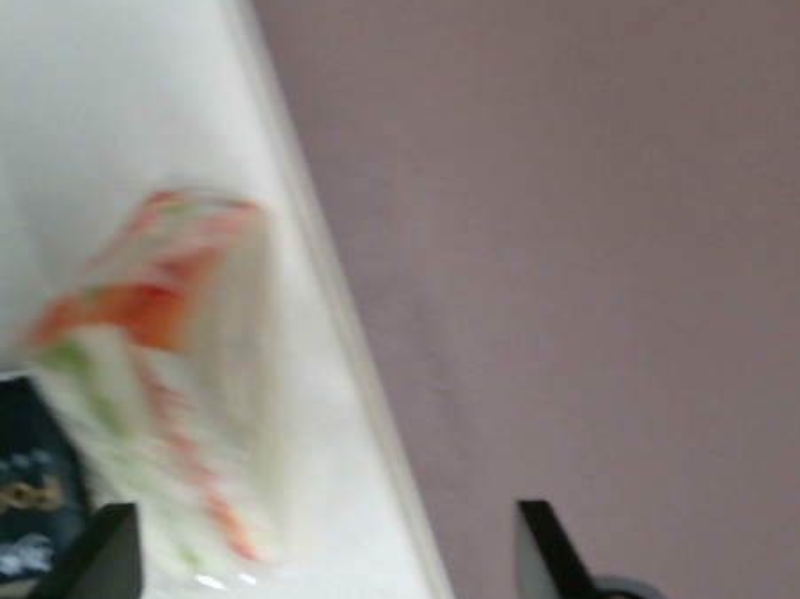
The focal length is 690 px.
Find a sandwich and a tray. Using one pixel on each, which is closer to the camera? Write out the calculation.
Sandwich: pixel (164, 367), depth ~ 20.1 cm
Tray: pixel (15, 82), depth ~ 26.3 cm
Comparison: 20.1 < 26.3
Closer: sandwich
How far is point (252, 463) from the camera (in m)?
0.25
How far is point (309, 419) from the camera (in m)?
0.28
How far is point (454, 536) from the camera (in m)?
0.29
